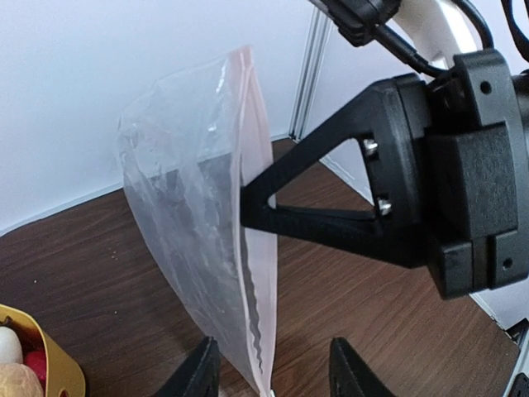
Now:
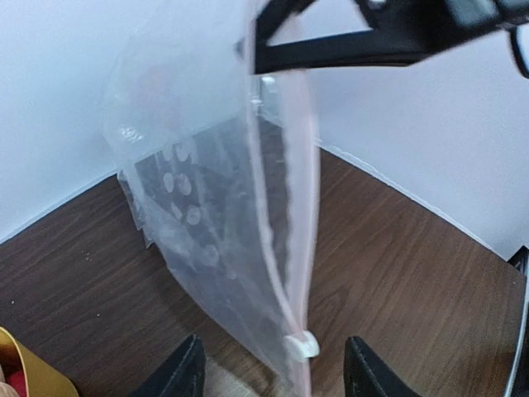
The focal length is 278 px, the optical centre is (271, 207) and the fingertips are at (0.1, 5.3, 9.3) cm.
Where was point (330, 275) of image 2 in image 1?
[335, 317]
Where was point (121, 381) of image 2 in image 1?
[126, 376]
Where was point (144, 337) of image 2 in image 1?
[154, 341]
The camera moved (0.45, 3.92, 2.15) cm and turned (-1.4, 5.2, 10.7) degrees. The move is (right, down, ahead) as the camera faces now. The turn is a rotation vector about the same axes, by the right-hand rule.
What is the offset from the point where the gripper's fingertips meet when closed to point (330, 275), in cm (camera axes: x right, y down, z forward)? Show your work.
Match in image 1: (335, 317)
Lens distortion: too large to triangulate
Estimated depth ≈ 34.6 cm
Right of the camera ≈ 7.6 cm
Down from the camera ≈ 8.9 cm
From the fingertips = (right, down, depth) − fingertips = (7.6, 8.9, 34.6) − (0.1, 5.3, 9.3) = (7.5, 3.6, 25.3) cm
Between the fingers? no
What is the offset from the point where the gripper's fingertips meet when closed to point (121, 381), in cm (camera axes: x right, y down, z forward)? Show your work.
Match in image 1: (126, 376)
Lens distortion: too large to triangulate
Estimated depth ≈ 22.6 cm
Right of the camera ≈ -16.0 cm
Down from the camera ≈ 18.6 cm
From the fingertips = (right, down, depth) − fingertips = (-16.0, 18.6, 22.6) − (0.1, 5.3, 9.3) = (-16.1, 13.3, 13.3) cm
Between the fingers? no
